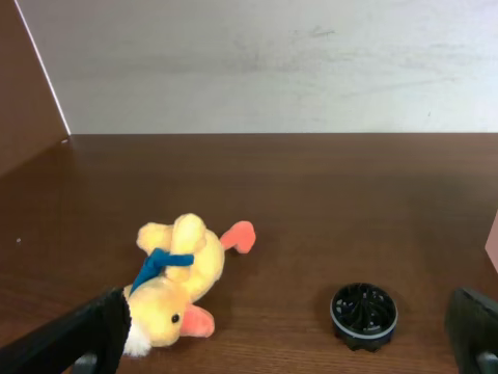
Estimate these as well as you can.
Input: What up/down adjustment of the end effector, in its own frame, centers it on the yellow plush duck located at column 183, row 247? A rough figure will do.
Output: 0.09 m down
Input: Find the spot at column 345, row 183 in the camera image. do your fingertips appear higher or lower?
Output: lower
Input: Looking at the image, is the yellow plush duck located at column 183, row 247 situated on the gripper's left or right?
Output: left
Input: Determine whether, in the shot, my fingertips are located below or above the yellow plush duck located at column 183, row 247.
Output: below
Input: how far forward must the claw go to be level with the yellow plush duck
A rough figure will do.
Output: 0.16 m
